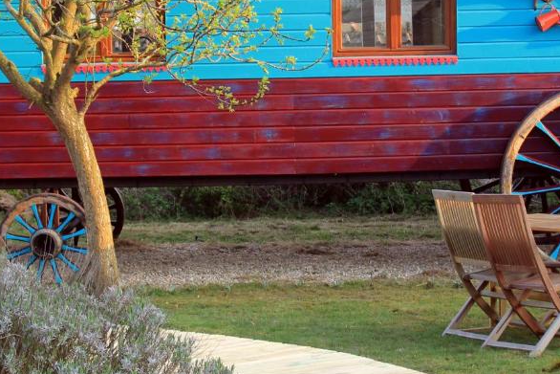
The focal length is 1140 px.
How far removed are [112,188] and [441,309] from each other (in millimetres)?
4631

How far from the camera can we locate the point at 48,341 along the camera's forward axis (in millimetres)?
3712

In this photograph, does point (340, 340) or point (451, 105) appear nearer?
point (340, 340)

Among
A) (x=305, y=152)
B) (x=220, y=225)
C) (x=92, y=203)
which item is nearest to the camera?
(x=92, y=203)

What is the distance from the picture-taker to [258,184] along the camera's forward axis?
10.4m

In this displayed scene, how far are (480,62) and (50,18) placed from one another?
421 centimetres

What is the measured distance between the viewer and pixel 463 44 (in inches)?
398

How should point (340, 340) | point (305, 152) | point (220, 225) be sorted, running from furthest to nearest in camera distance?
point (220, 225)
point (305, 152)
point (340, 340)

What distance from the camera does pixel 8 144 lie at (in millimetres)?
10103

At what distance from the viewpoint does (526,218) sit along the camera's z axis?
6.37m

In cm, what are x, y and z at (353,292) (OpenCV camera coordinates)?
(61, 87, 942)

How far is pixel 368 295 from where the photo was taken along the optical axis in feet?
30.2

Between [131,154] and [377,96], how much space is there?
7.40 feet

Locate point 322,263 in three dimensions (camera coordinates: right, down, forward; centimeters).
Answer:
(41, 74, 1104)

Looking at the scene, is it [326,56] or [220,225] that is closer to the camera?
[326,56]

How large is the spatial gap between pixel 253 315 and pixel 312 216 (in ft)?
22.5

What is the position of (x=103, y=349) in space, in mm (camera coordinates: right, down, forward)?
(-574, 529, 3759)

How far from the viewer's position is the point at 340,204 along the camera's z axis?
15613 millimetres

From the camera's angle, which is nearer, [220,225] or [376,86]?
[376,86]

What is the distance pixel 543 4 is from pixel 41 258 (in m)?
4.99

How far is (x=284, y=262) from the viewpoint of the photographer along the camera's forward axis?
11.2 m

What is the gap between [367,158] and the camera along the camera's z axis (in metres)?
10.2

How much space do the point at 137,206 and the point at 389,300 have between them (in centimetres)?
727
